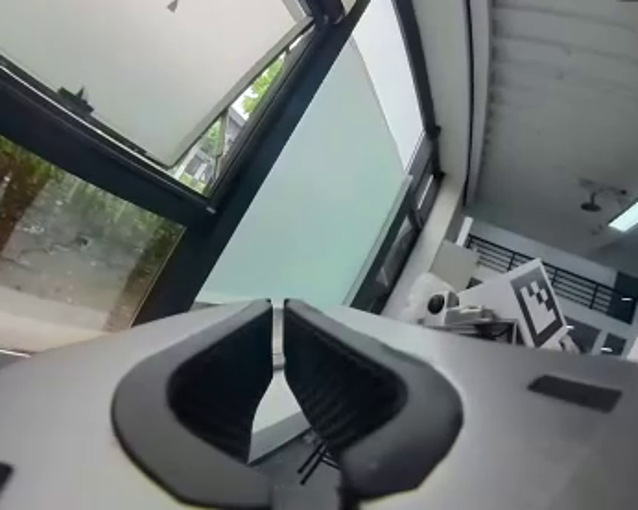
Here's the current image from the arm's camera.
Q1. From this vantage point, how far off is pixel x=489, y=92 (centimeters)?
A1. The depth is 181.0 centimeters.

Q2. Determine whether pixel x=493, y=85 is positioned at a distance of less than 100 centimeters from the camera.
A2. No.

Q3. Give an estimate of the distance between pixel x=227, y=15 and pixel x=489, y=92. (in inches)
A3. Approximately 83.2 inches.

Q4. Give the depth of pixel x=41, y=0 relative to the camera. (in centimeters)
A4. The camera is 28.2 centimeters from pixel x=41, y=0.

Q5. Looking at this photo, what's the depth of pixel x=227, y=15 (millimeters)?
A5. Roughly 609 millimeters from the viewpoint.

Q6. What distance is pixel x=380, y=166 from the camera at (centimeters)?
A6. Depth: 178.2 centimeters.

